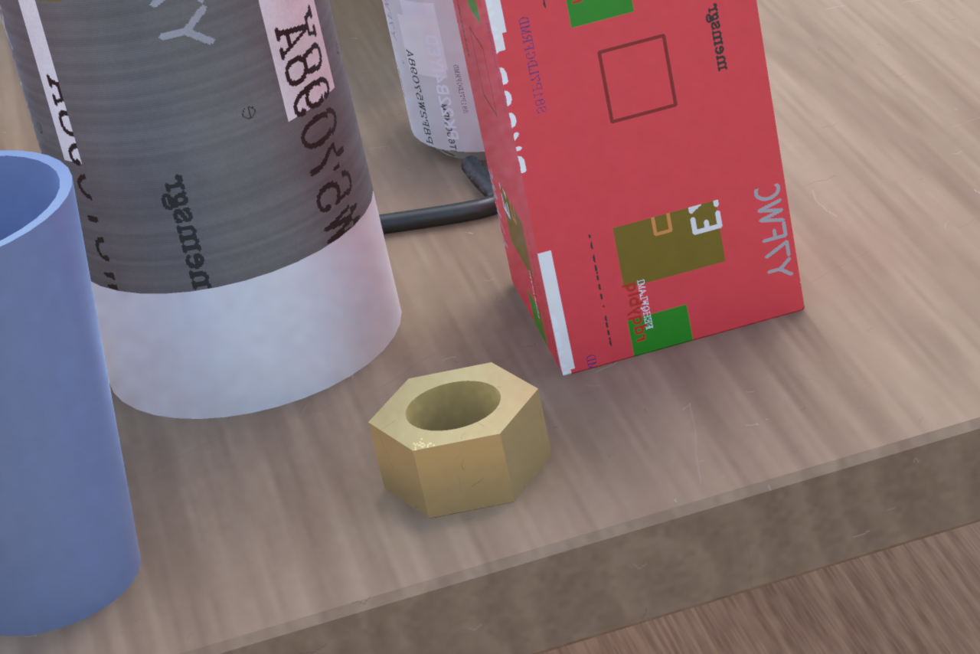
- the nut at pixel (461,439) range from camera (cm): 67.2
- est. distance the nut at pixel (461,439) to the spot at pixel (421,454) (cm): 1.1
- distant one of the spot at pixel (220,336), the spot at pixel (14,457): spot at pixel (220,336)
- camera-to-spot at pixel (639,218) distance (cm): 71.8
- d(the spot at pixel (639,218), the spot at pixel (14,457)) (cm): 18.2
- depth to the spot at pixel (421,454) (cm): 67.3
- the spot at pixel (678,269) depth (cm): 72.7
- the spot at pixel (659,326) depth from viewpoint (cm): 73.3
